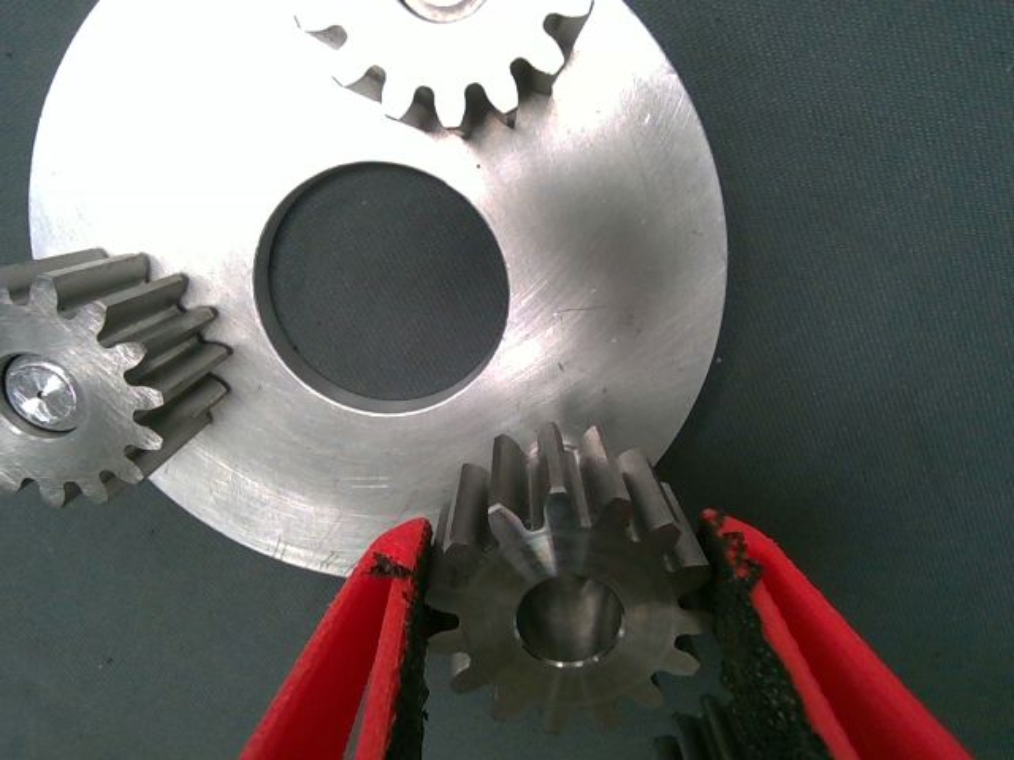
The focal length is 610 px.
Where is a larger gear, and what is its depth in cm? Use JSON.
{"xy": [567, 553], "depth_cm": 8.1}
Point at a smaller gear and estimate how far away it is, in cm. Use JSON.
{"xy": [106, 364], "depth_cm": 9.4}
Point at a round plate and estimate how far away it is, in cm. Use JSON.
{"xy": [195, 111], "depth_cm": 10.9}
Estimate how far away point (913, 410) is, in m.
0.138
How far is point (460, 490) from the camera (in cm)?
9.5
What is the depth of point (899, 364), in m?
0.135
